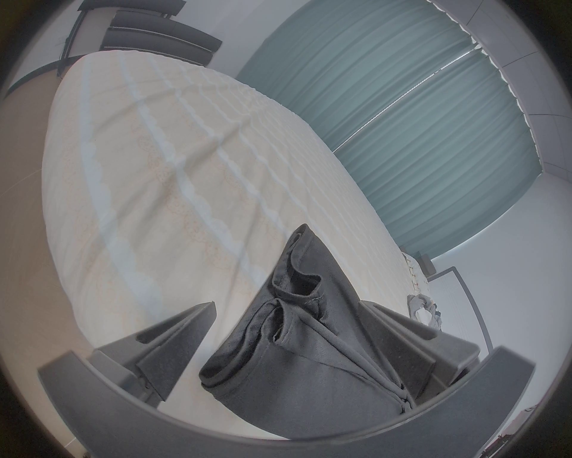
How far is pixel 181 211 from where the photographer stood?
108mm

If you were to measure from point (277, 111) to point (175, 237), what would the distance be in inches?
27.94

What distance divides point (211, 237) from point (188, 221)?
0.074 ft

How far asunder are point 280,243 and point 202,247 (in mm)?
90

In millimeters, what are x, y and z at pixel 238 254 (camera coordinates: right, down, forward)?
(-42, 22, 133)

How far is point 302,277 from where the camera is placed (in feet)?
0.465

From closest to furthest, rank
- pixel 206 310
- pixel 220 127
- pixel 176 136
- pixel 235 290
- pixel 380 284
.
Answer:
pixel 206 310 < pixel 235 290 < pixel 176 136 < pixel 220 127 < pixel 380 284

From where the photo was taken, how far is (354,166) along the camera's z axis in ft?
4.789

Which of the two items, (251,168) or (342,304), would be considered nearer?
(342,304)

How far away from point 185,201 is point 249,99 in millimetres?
472

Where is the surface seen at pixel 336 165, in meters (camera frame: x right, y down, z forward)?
(0.314, -0.393, 0.884)

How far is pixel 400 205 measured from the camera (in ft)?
4.573

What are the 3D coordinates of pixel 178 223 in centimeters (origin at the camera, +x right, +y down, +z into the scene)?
(-8.1, -0.4, 10.3)

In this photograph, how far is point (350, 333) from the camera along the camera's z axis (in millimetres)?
152

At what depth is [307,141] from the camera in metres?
0.628

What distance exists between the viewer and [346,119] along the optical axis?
1.287m

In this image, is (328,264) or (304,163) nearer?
(328,264)

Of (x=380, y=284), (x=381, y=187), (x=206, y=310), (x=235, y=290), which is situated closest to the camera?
(x=206, y=310)

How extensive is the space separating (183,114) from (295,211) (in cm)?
21.6

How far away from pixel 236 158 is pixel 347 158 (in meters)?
1.581

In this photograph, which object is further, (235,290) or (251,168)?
(251,168)

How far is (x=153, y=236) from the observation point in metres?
0.086

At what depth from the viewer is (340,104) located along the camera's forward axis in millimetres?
1242
